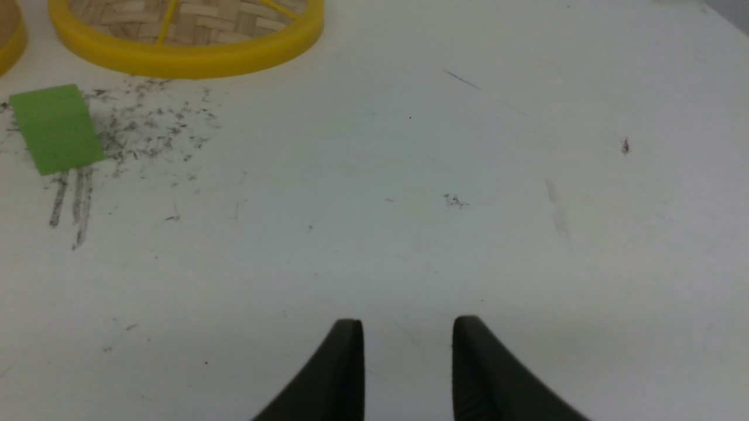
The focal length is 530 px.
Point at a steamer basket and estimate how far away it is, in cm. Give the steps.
Position in the image: (160, 38)
Edges: (61, 39), (317, 39)
Apparent size = 317 - 61 = 256 px
Real size: about 18.9 cm
Depth = focal length * real size / apparent size = 530 * 18.9 / 256 = 39.1 cm
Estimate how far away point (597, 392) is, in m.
0.234
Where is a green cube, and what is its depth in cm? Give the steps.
Position in the image: (53, 117)
Edges: (43, 89), (70, 168)
Apparent size = sqrt((70 - 43)^2 + (168 - 89)^2) = 83 px
Real size: about 4.6 cm
Depth = focal length * real size / apparent size = 530 * 4.6 / 83 = 29.4 cm
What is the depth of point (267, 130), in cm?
35.0
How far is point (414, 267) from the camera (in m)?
0.276
